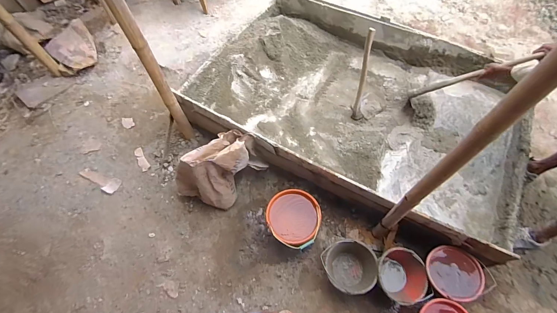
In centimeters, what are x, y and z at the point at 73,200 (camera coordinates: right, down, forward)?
(-121.3, 25.9, 169.5)

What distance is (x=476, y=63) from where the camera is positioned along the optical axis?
5.700 ft

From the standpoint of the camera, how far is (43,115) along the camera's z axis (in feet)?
6.535

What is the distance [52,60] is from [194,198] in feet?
5.189

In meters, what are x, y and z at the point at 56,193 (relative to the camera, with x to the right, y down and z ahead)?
(-1.323, 0.217, 1.708)

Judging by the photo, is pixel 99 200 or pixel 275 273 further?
pixel 99 200

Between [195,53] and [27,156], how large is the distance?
1277mm

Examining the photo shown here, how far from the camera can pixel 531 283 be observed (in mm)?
1401

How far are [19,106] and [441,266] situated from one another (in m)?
2.898

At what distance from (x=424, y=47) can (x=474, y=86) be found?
1.389 feet

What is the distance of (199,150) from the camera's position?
1.483 meters

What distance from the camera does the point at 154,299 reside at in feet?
4.821

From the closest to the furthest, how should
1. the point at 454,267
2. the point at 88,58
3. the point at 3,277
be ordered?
the point at 454,267
the point at 3,277
the point at 88,58

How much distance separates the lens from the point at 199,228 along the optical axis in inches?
63.25

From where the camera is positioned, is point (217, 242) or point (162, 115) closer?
point (217, 242)

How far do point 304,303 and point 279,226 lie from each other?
0.395 m

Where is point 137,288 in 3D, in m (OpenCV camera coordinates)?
(-0.730, 0.685, 1.492)

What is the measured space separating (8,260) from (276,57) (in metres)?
1.950

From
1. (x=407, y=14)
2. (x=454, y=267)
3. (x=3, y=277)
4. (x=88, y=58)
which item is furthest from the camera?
(x=407, y=14)

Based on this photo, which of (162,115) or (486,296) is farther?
(162,115)

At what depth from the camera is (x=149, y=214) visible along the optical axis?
1660 mm

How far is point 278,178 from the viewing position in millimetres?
1692

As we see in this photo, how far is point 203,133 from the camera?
181.7 cm
